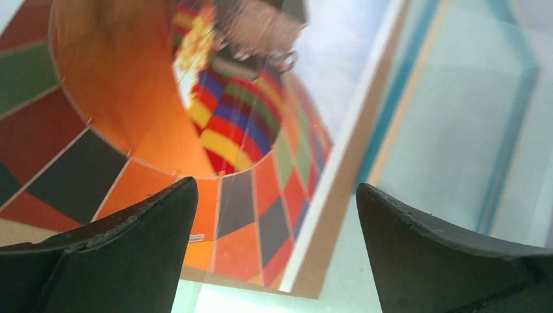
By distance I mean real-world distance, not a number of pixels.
distance from point 154,37 to point 0,92 is roughly 10.0 cm
distance from point 345,295 to point 56,240 is roughly 32.5 cm
distance from point 21,200 to point 221,208 is roughly 13.3 cm
Point 56,240 has a depth from the camera of 7.5 cm.
Of point 221,208 and point 154,37, the shallower in depth is point 154,37.
Between point 21,200 and point 345,295, the one more in the foreground is point 21,200.
Between point 348,108 and point 0,92, the more distant from the lens is point 348,108.
